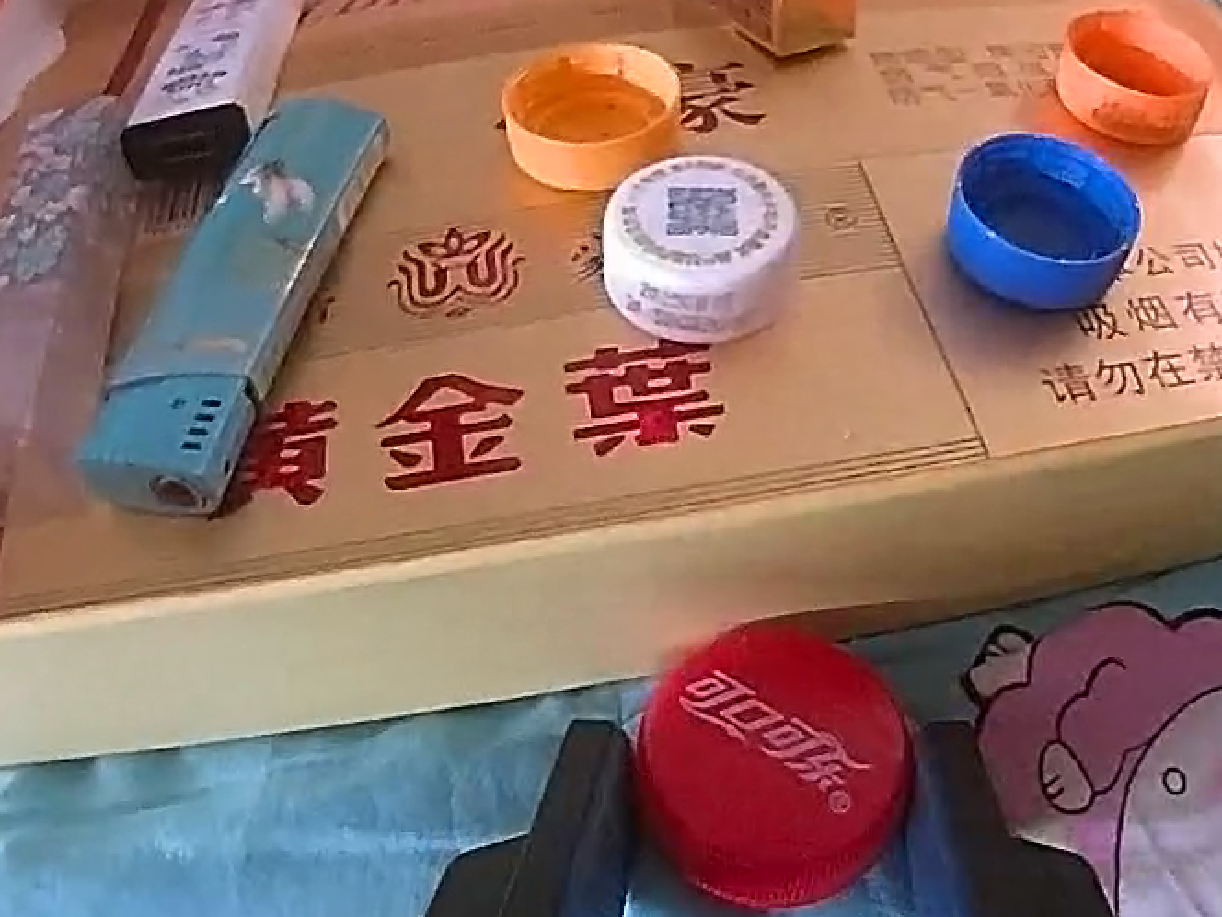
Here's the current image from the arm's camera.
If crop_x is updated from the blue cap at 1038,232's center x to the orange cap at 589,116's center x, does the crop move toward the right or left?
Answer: left
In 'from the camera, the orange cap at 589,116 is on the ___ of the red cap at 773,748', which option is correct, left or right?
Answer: left
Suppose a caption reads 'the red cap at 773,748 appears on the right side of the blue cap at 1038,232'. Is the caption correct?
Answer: no
